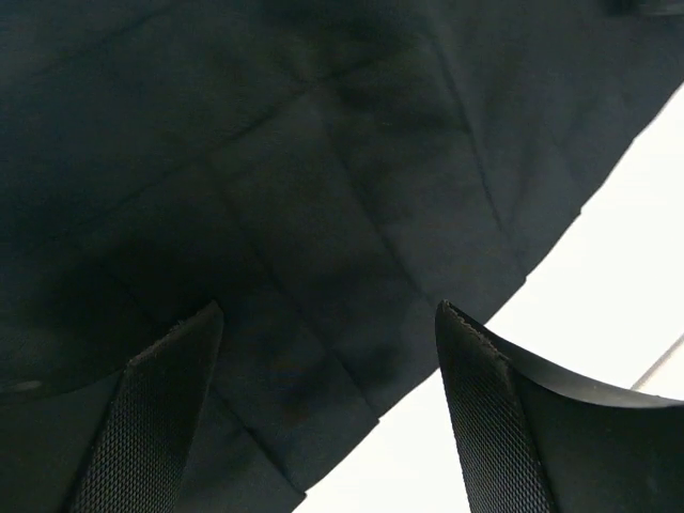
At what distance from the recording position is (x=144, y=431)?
9.1cm

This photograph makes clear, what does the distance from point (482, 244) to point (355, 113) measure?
8.6 centimetres

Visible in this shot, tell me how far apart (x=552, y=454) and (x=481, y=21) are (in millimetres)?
144

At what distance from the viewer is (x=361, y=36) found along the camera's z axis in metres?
0.131

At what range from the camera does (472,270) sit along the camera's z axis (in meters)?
0.191

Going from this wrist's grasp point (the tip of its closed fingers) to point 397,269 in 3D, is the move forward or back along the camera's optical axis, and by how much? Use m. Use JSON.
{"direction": "forward", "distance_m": 0.021}

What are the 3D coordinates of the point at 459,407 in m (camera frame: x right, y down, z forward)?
(0.032, 0.040, 0.114)

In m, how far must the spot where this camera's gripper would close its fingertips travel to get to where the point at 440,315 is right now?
0.041

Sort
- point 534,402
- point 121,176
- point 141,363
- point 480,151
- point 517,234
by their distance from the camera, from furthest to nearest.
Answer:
point 517,234 → point 480,151 → point 121,176 → point 141,363 → point 534,402

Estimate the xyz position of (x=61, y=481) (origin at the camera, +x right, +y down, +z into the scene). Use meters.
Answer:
(-0.045, 0.035, 0.066)

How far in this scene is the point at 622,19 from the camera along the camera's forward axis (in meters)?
0.178

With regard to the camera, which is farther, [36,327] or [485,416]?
[36,327]

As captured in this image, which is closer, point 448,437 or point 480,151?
point 480,151

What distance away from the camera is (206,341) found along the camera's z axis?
13.1cm

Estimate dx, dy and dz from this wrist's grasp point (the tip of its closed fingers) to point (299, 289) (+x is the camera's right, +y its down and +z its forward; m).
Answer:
(-0.009, -0.006, 0.003)

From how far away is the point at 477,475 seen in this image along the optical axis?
0.325 feet

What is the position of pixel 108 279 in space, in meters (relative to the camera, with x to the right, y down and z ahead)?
(-0.069, 0.006, 0.123)

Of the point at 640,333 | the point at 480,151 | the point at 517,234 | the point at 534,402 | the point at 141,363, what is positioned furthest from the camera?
the point at 640,333

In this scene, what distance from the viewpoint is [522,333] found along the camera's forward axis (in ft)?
0.865

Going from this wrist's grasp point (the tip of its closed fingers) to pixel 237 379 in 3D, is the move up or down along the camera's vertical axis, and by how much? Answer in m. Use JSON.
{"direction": "down", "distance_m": 0.027}

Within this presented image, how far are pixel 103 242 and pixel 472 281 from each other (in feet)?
0.491

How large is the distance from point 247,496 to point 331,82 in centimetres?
16.1

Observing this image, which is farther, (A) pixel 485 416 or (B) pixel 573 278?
(B) pixel 573 278

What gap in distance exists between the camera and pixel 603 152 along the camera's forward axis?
0.686ft

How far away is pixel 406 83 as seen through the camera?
0.469ft

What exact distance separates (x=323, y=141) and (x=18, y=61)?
0.082 m

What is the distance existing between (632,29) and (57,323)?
24.9 cm
